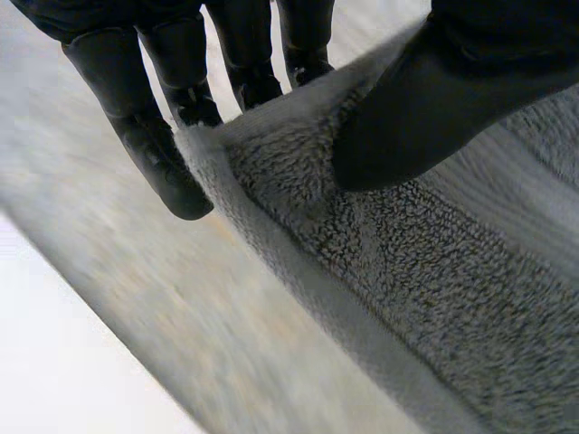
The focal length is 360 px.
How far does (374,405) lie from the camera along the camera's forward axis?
0.468m

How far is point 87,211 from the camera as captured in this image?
566 millimetres

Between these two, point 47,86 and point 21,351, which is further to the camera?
point 47,86

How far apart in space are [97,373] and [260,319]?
0.246 meters

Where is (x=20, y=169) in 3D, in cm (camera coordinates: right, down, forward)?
(-45.4, -8.5, 59.1)

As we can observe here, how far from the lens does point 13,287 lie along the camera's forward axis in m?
0.529

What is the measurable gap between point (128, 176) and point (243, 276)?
248 mm

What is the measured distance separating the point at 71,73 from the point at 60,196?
8.48 inches

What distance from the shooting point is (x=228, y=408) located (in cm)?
49.6

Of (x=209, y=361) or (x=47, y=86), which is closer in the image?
(x=209, y=361)

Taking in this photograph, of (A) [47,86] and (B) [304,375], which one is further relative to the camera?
(A) [47,86]

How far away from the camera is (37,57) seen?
0.614 meters

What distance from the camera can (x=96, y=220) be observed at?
1.842 feet

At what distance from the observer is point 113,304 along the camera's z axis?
1.761 feet

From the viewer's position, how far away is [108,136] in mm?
579

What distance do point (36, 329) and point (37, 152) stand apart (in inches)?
11.42

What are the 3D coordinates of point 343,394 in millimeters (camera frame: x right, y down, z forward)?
(71, 236, 476)

